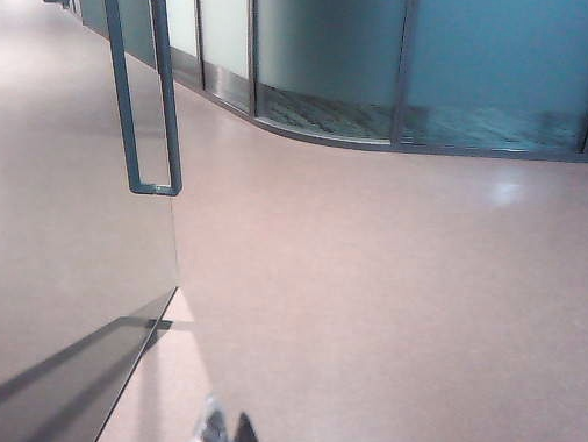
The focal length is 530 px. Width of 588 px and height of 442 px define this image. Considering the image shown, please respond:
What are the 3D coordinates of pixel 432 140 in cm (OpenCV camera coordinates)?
(76.8, -44.8, 295.4)

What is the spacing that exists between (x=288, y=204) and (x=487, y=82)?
4.174 ft

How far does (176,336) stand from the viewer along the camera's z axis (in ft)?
4.996

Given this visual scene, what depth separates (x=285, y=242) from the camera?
2.024 metres

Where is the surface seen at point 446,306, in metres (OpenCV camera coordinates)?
(0.481, 0.269, 1.678)

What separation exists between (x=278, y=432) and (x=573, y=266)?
126.7 cm

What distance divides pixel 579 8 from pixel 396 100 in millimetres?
917

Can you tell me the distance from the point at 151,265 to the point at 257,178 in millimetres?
1196

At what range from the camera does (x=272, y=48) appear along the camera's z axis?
297.1cm

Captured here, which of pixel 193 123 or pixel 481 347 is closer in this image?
pixel 481 347

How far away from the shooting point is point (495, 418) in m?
1.265

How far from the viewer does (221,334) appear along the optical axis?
5.064ft

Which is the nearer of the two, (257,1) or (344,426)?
(344,426)

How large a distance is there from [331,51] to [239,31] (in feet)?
2.214

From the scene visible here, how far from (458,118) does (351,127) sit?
0.573 m

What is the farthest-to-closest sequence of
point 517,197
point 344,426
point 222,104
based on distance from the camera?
point 222,104, point 517,197, point 344,426

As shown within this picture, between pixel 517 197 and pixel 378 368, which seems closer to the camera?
pixel 378 368

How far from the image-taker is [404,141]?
2972 mm

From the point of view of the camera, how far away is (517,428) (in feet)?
4.050

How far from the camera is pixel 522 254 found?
1.973m

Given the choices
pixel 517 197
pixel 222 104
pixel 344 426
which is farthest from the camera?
pixel 222 104

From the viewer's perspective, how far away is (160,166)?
1413mm

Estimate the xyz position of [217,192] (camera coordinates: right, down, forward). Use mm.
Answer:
(-349, -130, 2400)
